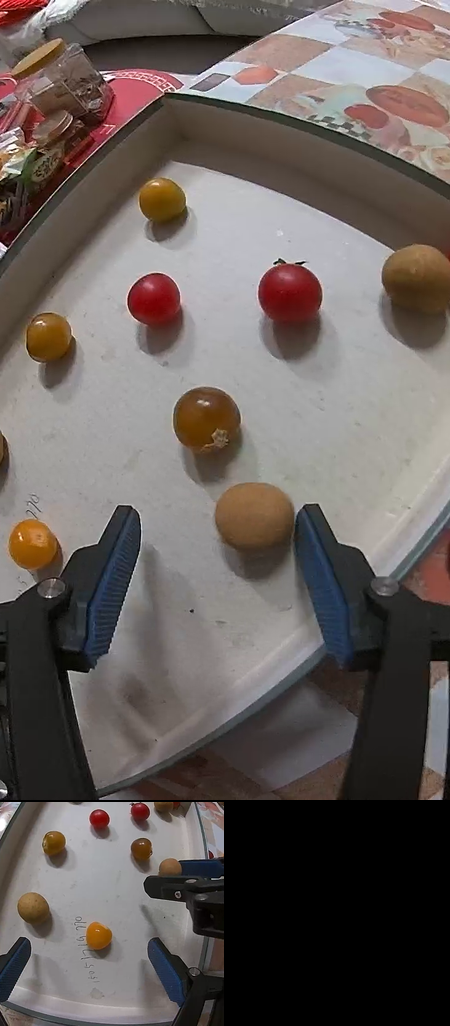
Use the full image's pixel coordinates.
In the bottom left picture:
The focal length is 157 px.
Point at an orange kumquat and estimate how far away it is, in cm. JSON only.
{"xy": [98, 935], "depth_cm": 11.9}
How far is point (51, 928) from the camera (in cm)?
13.5
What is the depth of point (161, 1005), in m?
0.127
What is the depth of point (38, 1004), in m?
0.105
